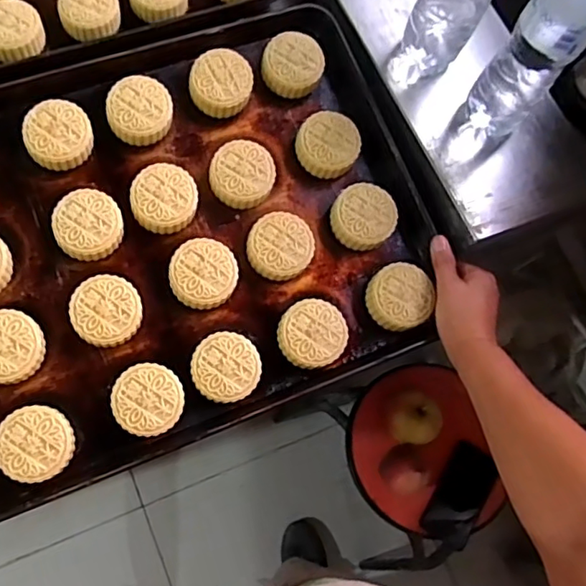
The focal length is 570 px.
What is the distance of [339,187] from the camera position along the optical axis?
0.637 metres

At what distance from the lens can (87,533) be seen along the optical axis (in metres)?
1.230

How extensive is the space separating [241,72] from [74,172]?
0.206 m

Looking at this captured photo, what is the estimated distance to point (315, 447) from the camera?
1376mm

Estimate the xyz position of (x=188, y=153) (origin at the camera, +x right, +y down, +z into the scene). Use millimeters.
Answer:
(-117, -149, 612)

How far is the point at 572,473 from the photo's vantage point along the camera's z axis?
411 millimetres

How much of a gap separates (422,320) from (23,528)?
3.426 feet

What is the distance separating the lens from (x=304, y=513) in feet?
4.426

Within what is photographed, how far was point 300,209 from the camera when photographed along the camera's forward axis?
62.2cm

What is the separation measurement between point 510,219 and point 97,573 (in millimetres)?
1138

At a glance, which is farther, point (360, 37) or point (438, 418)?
point (438, 418)

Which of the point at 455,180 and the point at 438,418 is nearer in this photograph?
the point at 455,180

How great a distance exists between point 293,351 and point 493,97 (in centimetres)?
33.8

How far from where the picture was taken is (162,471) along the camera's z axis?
1.284 m

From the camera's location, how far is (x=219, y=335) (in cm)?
54.6

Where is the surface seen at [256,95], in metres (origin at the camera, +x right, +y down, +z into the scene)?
(-0.045, -0.217, 0.640)

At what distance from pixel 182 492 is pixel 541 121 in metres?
1.050

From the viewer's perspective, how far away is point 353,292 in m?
0.615

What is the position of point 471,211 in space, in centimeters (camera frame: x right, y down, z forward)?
(18.1, -8.3, 62.5)

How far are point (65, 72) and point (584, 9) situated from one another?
0.470 meters
